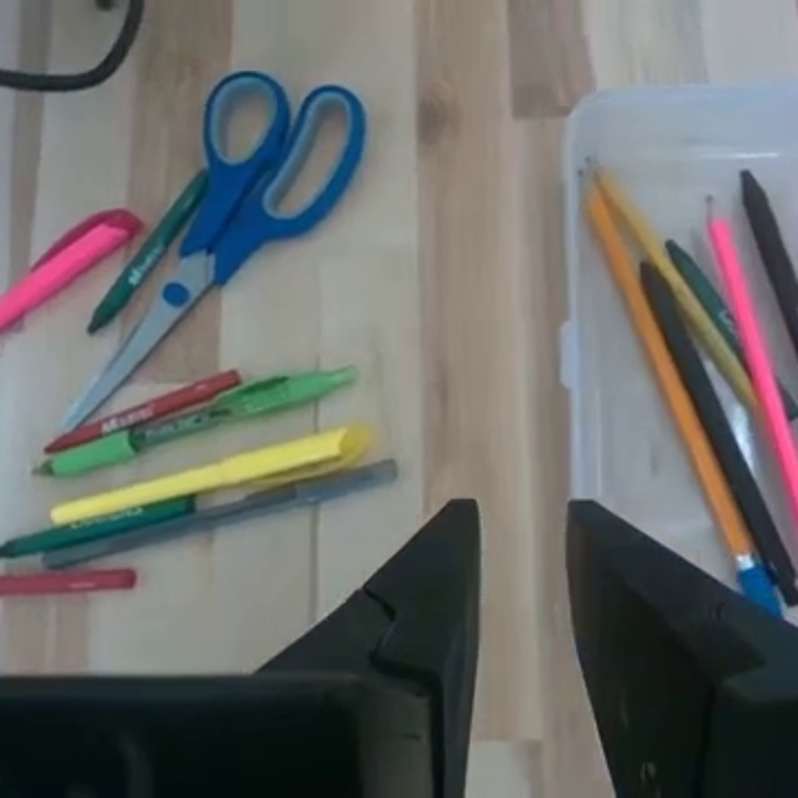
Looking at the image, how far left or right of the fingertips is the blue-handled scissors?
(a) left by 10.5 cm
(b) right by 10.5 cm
(a)
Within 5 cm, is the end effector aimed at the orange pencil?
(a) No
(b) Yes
(a)
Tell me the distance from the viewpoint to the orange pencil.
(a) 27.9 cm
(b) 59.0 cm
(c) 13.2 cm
(a)
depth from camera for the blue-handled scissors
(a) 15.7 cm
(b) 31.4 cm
(b)
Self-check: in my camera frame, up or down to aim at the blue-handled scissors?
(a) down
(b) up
(b)
